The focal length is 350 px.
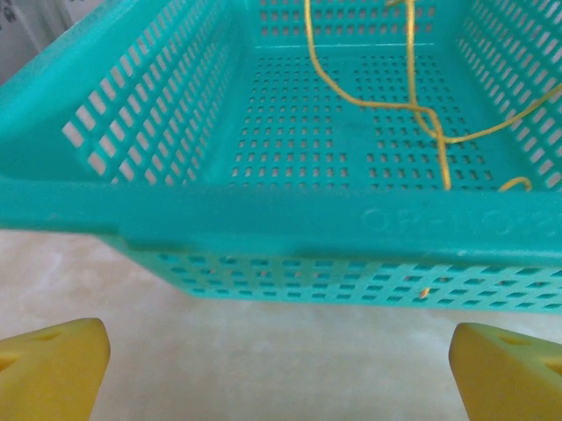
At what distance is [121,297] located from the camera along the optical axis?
0.177 metres

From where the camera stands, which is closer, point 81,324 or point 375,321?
point 81,324

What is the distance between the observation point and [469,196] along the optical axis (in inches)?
2.70

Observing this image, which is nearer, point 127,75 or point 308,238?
point 308,238

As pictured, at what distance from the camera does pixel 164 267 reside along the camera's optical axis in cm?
12.6

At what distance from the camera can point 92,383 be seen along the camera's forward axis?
89 millimetres

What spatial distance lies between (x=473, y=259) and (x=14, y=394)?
89mm

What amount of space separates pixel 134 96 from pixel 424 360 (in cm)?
17.7

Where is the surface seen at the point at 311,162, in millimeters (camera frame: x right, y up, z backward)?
(24, 34, -230)

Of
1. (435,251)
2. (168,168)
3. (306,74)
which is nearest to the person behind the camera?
(435,251)

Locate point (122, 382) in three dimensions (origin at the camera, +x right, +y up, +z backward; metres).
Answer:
(-0.067, -0.074, -0.149)

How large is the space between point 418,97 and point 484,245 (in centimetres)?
24.6

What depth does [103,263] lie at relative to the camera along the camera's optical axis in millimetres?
193

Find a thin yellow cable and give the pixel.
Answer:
[439, 145]

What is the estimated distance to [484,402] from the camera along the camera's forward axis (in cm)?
8.0

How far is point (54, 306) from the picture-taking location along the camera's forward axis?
0.577 ft

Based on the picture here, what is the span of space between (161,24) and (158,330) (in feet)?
0.536

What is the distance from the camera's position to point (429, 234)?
0.066 m
